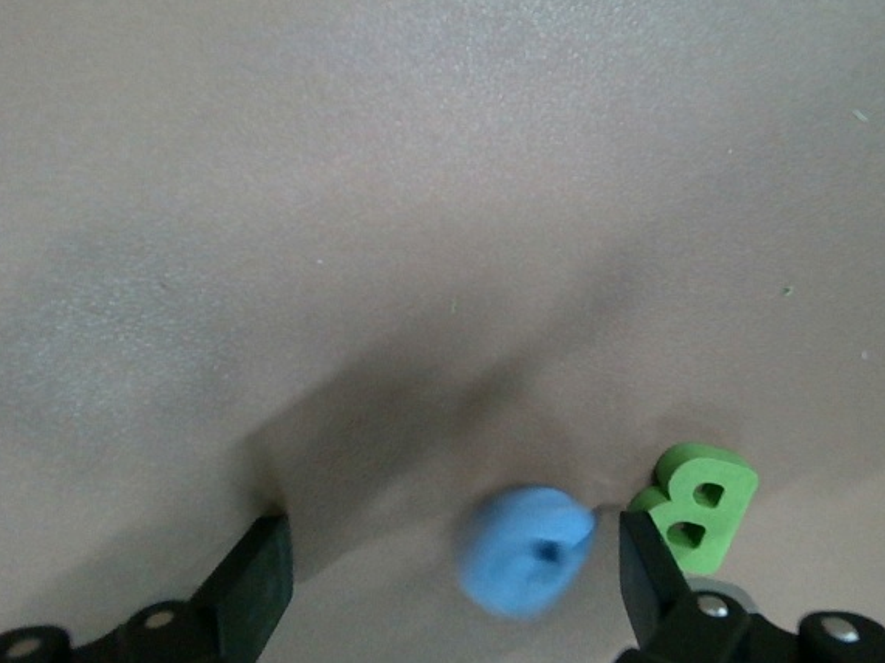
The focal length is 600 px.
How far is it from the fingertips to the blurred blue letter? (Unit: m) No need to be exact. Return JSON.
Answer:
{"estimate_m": 0.03}
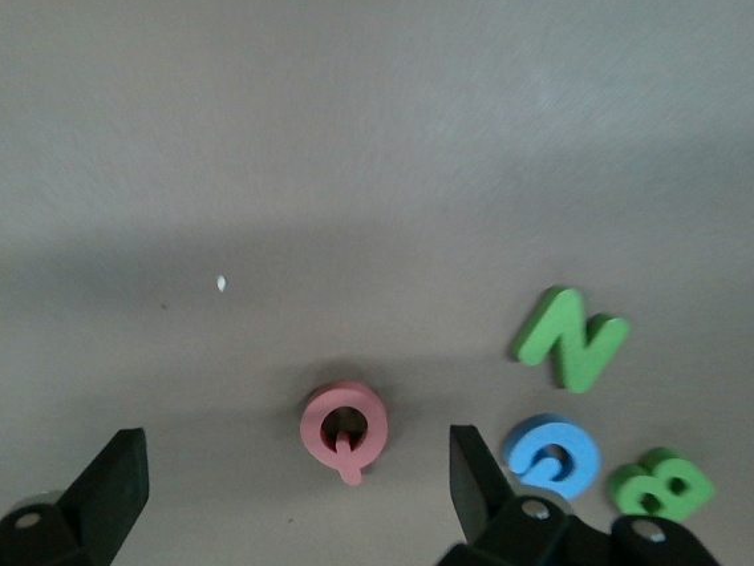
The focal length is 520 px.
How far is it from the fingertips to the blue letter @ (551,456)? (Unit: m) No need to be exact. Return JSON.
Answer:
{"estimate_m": 0.10}
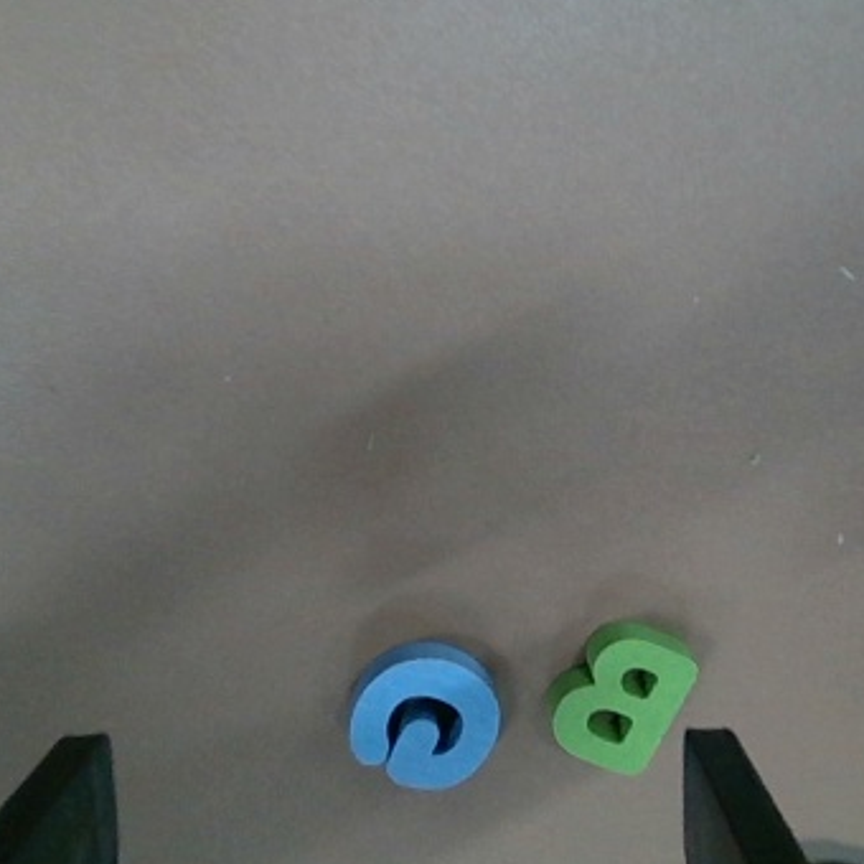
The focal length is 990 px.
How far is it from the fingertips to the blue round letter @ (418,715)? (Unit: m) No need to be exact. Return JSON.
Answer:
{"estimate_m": 0.05}
